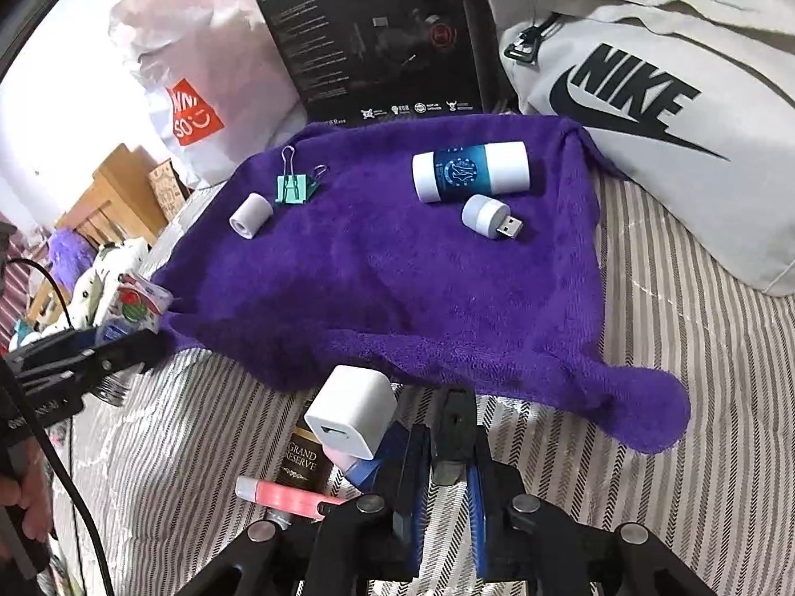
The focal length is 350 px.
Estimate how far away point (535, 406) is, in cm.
15.8
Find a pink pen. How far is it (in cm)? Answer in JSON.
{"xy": [281, 495], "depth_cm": 13.5}
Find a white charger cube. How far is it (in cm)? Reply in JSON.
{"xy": [352, 412], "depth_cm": 12.7}
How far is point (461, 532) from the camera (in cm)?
13.8
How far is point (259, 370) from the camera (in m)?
0.18
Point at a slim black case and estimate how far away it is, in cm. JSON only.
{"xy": [455, 415], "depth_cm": 11.3}
